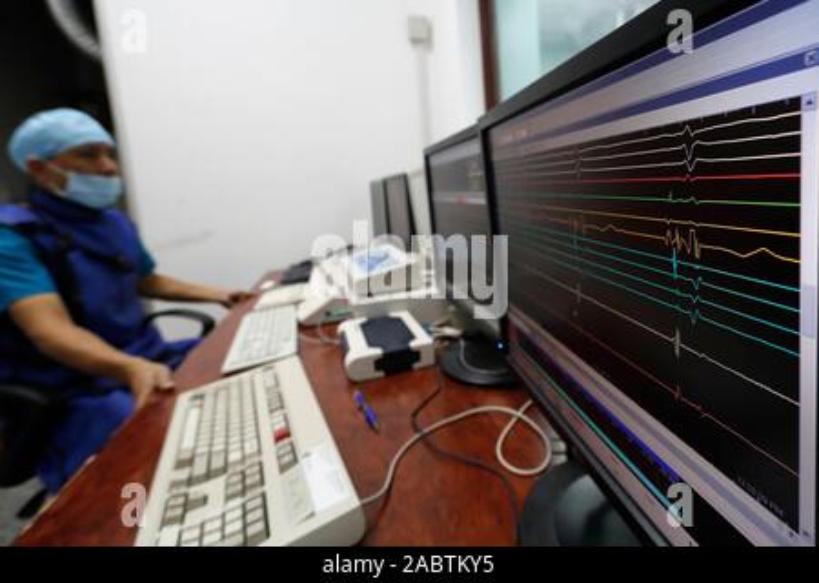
what length is the white face mask near (91, 188)
Give it in inches. Answer: 7.0 in
Between the white cable near (454, 419) and the white keyboard near (252, 469), how far is it in inches? Answer: 9.4 in
Looking at this photo, what's the depth of the white cable near (454, 419) in inches? Answer: 25.2 in
